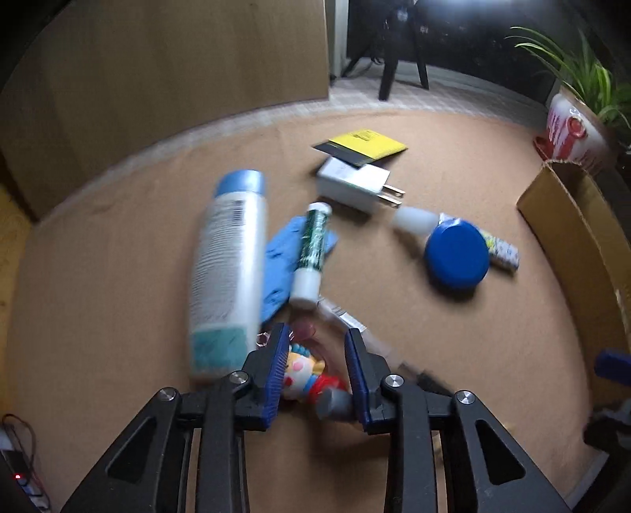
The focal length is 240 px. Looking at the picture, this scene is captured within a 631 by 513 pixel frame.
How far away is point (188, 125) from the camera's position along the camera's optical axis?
250 millimetres

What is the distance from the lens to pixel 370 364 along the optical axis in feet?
0.288

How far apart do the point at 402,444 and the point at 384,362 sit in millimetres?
43

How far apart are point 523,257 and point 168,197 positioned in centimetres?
34.1

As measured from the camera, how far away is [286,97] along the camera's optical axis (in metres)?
0.264

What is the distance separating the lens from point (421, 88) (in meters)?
0.325

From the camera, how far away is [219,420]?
0.057 meters

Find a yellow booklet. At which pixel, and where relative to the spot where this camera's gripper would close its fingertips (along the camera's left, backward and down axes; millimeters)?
[368,143], offset (-50, -77, -155)

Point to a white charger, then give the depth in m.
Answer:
[355,183], 0.165 m

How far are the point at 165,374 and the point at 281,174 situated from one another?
185 mm

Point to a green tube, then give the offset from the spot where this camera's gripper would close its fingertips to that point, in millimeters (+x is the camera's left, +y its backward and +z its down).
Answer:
(311, 252), offset (3, -17, -45)

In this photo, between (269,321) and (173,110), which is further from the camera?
(173,110)

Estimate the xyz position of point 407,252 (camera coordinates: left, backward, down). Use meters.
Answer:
(-0.065, -0.166, -0.012)

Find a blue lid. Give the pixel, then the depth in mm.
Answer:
(457, 259), 145 mm

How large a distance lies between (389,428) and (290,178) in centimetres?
19.4

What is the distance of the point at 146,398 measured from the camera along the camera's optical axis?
0.120 meters

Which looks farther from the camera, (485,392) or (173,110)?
(173,110)

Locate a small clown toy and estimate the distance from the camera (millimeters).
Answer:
(305,373), 113 millimeters

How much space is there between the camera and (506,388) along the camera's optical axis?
0.388 ft

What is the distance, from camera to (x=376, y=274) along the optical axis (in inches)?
6.28

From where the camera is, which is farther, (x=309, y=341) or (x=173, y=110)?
(x=173, y=110)

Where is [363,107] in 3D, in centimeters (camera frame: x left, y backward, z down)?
(-6.1, -26.7, -21.3)

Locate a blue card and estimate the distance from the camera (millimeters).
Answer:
[280,260], 158 millimeters
